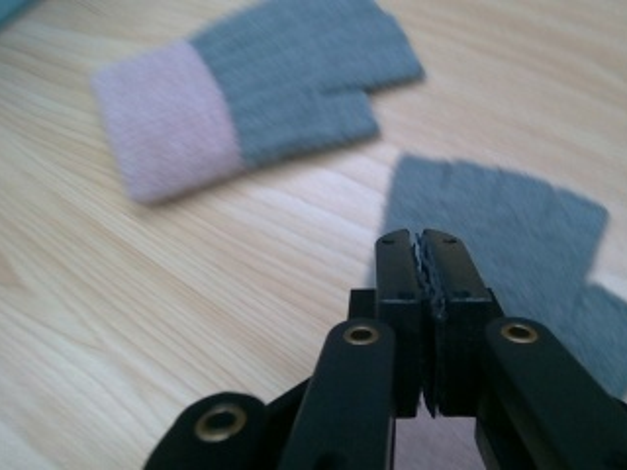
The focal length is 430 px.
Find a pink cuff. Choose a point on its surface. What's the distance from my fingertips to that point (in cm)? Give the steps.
Where the fingertips would meet: pixel (412, 267), depth ≈ 11.2 cm
Pink cuff: pixel (167, 122), depth ≈ 19.1 cm
Forward = object depth − fingertip depth = 19.1 − 11.2 = 7.9 cm
Right of the fingertips ≈ -10.4 cm
Down from the fingertips ≈ -6.0 cm
Total distance = √(forward² + right² + down²) = √(7.9² + (-10.4)² + (-6.0)²) = 14.4 cm
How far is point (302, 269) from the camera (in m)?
0.18
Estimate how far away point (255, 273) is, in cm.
17.7
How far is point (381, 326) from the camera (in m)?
0.07
